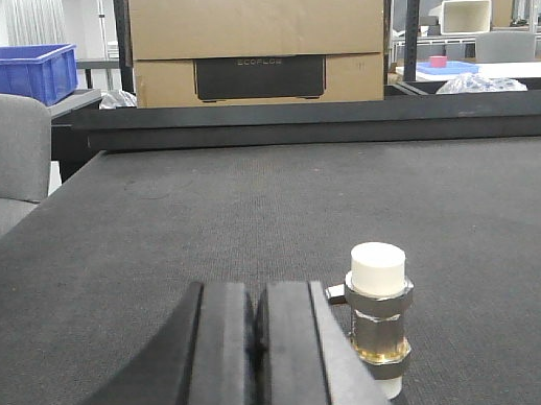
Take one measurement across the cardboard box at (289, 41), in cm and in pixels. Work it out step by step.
True span ≈ 45.1 cm
Endpoints: (133, 47), (383, 39)
Span in pixels = sqrt((383 - 133)^2 + (47 - 39)^2) = 250 px
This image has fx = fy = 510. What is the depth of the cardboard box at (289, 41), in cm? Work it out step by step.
Distance from the camera = focal length * true span / span in pixels = 510 * 45.1 / 250 = 92.0 cm
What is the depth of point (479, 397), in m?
0.317
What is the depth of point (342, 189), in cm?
69.3
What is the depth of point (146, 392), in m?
0.073
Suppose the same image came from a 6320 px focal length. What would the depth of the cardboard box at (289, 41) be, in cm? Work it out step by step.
Distance from the camera = focal length * true span / span in pixels = 6320 * 45.1 / 250 = 1140.1 cm
